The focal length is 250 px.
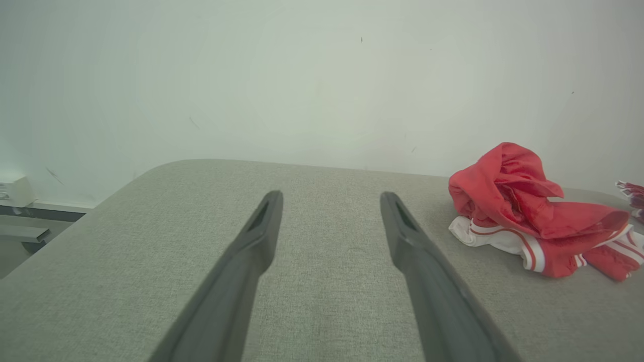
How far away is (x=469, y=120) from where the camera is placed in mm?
615

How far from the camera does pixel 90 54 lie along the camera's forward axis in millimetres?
536

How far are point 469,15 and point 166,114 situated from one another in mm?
742

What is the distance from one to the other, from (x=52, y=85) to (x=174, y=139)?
0.320 metres

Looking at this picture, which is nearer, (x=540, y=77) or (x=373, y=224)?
(x=373, y=224)

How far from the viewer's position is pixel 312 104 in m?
0.595

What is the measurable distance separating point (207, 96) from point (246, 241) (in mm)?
600

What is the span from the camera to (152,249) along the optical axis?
0.257m

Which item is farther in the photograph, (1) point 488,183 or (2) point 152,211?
(2) point 152,211

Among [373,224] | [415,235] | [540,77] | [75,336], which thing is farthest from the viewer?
[540,77]

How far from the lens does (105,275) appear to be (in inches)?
8.91

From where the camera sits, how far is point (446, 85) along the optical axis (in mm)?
579

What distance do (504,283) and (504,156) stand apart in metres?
0.136

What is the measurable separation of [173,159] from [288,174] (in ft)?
1.323

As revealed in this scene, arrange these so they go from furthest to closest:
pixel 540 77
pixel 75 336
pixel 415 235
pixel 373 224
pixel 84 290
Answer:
pixel 540 77 > pixel 373 224 > pixel 84 290 > pixel 75 336 > pixel 415 235

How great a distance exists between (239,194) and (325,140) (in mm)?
328

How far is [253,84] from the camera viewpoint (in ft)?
1.878

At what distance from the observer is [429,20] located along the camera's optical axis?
1.708 ft

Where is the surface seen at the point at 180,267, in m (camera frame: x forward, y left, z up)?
(0.237, 0.137, -0.092)

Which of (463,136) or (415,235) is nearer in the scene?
(415,235)

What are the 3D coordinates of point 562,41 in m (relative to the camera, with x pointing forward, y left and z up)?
(0.535, -0.572, 0.312)

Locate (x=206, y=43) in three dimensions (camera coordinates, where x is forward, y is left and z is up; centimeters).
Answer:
(53.5, 25.2, 29.2)

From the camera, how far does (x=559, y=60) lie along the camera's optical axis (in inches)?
21.76
